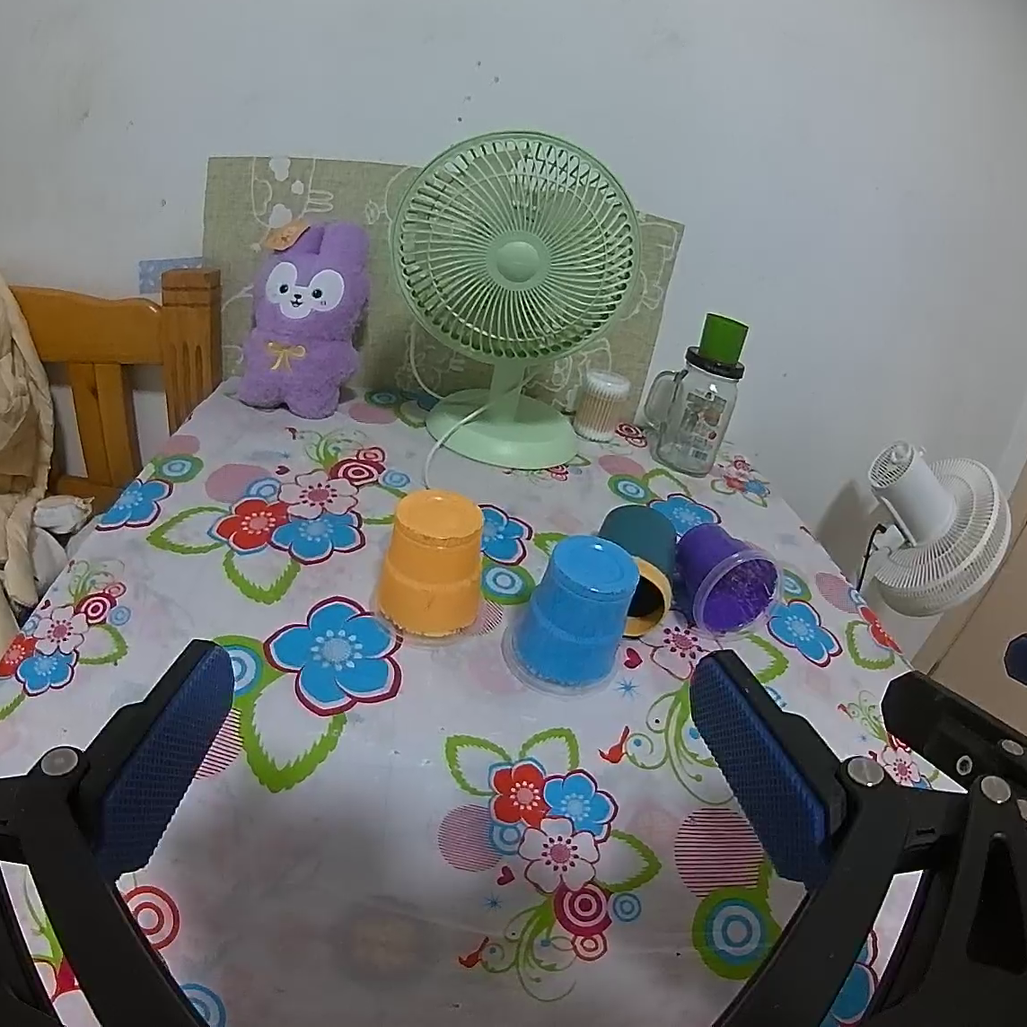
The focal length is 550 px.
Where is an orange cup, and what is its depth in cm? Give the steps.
Pixel: (432, 563)
Endpoints: (428, 637), (431, 489)
Apparent size = √((431 - 428)² + (637 - 489)²) = 148 px
Actual size ≈ 9.2 cm
Depth = focal length × actual size / apparent size = 550 × 9.2 / 148 = 34.2 cm
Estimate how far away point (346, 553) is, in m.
0.41
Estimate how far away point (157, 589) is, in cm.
33.7
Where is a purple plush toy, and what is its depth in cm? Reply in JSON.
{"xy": [304, 319], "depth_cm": 55.5}
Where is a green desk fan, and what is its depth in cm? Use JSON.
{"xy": [515, 292], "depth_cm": 43.9}
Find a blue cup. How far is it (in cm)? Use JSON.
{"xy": [575, 619], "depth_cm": 29.1}
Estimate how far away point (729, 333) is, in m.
0.55
